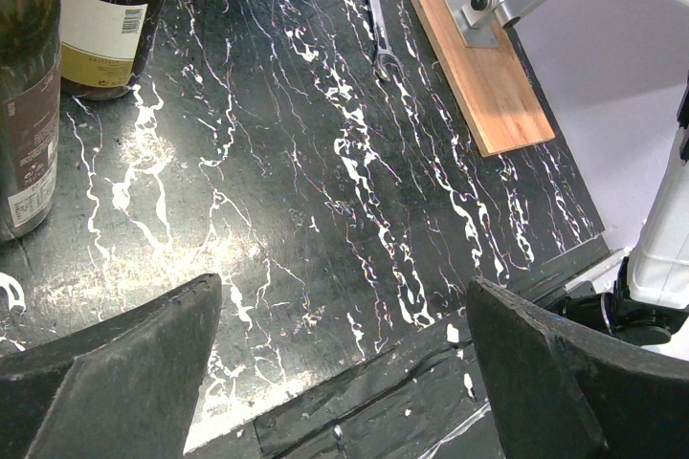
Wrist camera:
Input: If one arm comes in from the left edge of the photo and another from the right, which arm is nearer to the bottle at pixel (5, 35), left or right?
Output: left
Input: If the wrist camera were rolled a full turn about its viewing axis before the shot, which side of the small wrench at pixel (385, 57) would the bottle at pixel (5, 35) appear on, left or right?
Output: left
